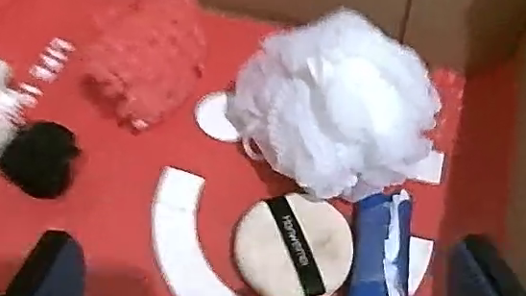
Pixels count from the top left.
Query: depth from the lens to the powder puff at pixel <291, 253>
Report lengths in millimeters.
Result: 255 millimeters
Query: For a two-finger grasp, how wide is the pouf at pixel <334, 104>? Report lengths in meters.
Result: 0.080 meters
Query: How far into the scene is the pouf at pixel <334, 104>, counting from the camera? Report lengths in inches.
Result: 10.0 inches
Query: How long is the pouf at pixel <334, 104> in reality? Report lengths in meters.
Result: 0.114 meters
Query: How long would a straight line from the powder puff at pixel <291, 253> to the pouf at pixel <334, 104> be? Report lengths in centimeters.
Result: 6.9 centimeters
